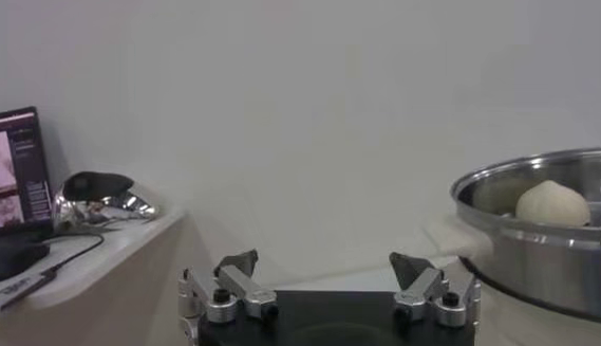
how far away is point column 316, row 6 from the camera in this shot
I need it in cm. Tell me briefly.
The camera sees point column 316, row 6 at a depth of 64.6cm.
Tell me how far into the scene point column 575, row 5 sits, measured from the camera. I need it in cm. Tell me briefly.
From where the picture was taken, point column 575, row 5 is about 60.3cm away.
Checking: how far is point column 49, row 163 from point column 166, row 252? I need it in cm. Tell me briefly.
A string stretched from point column 49, row 163 to point column 166, row 252 would measure 30.5cm.
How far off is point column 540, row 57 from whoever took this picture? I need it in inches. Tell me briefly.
Point column 540, row 57 appears at a camera distance of 24.6in.
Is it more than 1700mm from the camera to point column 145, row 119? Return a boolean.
False
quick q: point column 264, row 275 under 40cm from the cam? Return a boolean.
False
